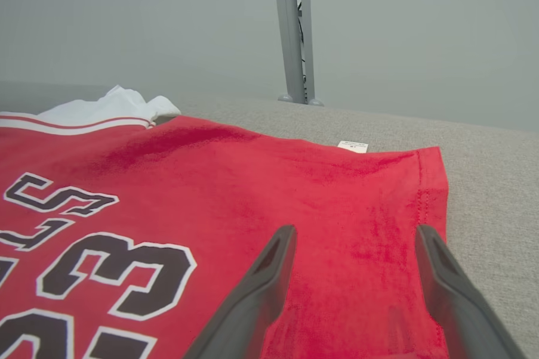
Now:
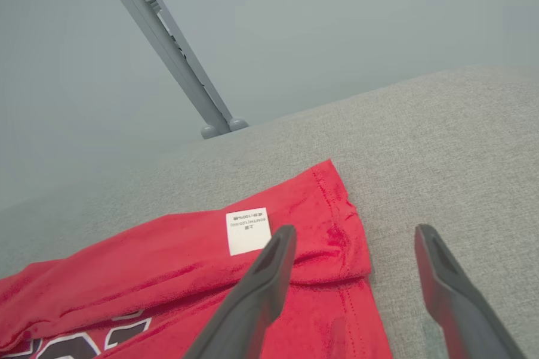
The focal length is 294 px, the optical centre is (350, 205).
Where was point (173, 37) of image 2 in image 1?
[299, 2]
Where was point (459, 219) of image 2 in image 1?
out of view
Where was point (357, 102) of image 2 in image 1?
[471, 130]
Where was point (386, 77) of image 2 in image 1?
[475, 123]
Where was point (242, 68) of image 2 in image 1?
[347, 57]
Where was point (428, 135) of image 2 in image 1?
out of view
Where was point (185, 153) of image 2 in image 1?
[281, 106]
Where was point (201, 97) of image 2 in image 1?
[294, 67]
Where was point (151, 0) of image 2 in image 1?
out of view
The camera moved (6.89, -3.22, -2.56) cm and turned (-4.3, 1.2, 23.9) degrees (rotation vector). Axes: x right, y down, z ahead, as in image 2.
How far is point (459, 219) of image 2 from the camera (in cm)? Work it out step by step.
Match in image 1: out of view, so can't triangulate
Depth by eye ~ 19.2 cm
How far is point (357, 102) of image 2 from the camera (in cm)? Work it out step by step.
Match in image 1: (471, 130)
Lens distortion: small
With the camera's turn undone = (471, 130) rotated by (4.3, -1.2, -23.9) degrees = (421, 65)
Disparity in x = 421 - 357 = 64 px
Pixels from centre = 421 - 350 = 71 px
Depth = (focal length * move right - pixels from centre * move ahead) / disparity = (294 * 6.89 - 71 * (-2.56)) / 64 = (2025.66 - (-181.76)) / 64 = 2207.42 / 64 = 34.5 cm
